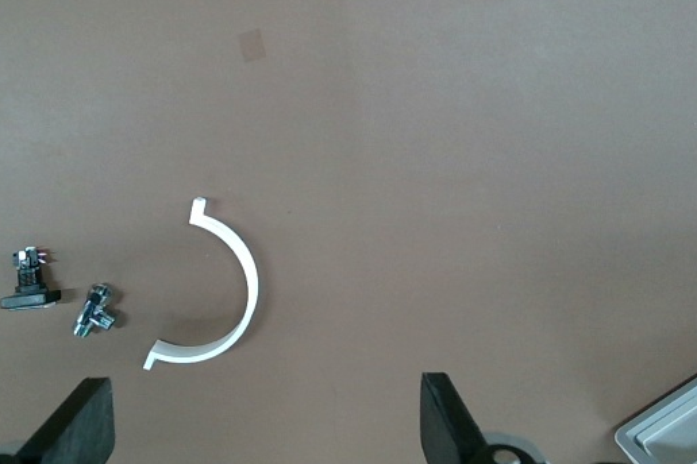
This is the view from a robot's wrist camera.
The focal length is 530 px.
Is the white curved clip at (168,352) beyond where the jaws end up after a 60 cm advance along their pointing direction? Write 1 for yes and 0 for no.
0
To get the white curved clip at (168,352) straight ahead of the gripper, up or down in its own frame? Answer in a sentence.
Move down.
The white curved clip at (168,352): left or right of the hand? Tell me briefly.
Left, judging by the image.
